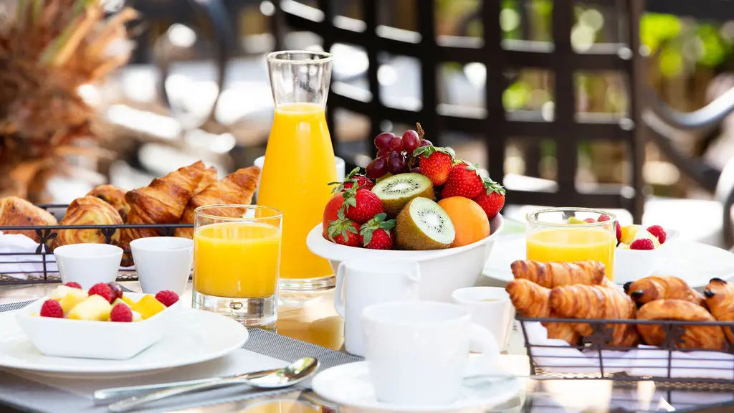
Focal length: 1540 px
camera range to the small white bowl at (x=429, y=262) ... 134.8 centimetres.
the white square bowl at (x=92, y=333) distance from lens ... 120.5 centimetres.
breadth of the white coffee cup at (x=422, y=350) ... 7.5 centimetres.
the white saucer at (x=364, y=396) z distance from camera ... 113.6 centimetres.
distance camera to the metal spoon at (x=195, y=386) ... 118.1 centimetres.
